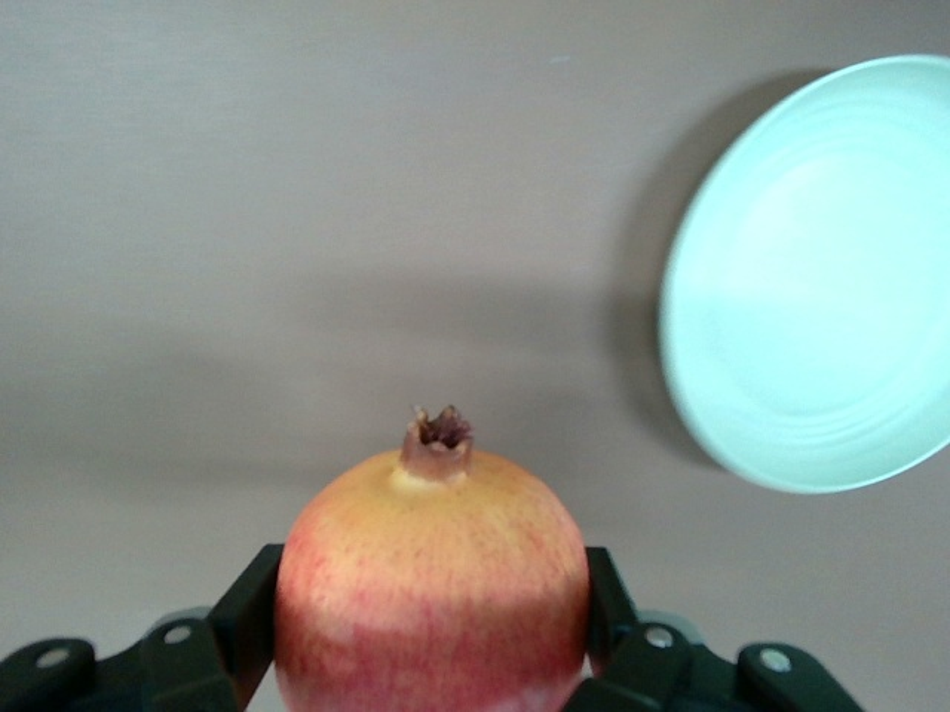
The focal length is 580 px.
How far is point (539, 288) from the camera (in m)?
0.295
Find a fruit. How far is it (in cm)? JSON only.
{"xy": [434, 585], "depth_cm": 10.7}
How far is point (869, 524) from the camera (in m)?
0.371
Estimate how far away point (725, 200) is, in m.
0.291
